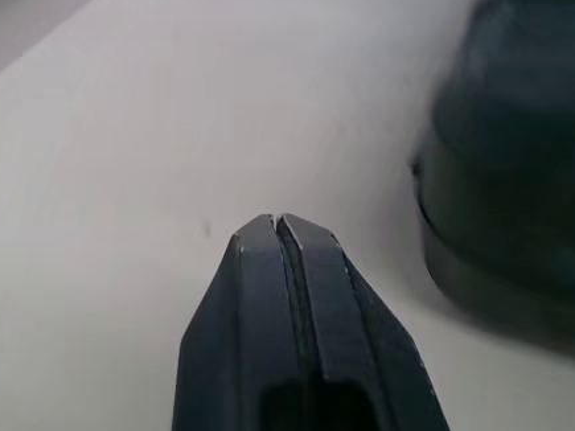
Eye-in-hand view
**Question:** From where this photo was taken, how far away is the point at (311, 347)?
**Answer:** 6.3 cm.

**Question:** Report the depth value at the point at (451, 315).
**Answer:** 13.5 cm.

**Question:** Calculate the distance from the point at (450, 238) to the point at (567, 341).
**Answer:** 3.5 cm.

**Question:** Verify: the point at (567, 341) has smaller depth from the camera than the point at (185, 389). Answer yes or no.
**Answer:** No.

